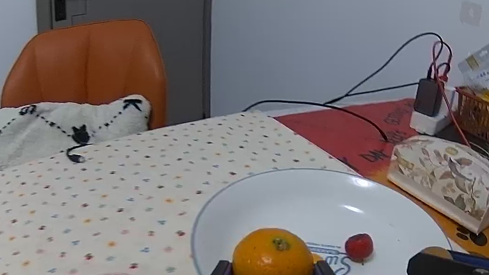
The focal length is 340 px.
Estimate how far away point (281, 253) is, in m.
0.144
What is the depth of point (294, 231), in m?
0.314
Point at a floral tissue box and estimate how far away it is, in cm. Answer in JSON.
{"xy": [445, 174], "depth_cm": 35.3}
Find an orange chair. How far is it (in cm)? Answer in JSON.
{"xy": [85, 73], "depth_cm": 79.5}
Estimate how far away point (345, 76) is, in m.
1.053
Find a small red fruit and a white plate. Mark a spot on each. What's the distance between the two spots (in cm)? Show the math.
Small red fruit: pixel (360, 247), depth ≈ 27.6 cm
White plate: pixel (279, 193), depth ≈ 33.3 cm
Offset across the image ≈ 8.0 cm
Depth offset = 33.3 − 27.6 = 5.7 cm
Total distance = √(offset across the image² + depth offset²) = √(8.0² + 5.7²) = 9.8 cm
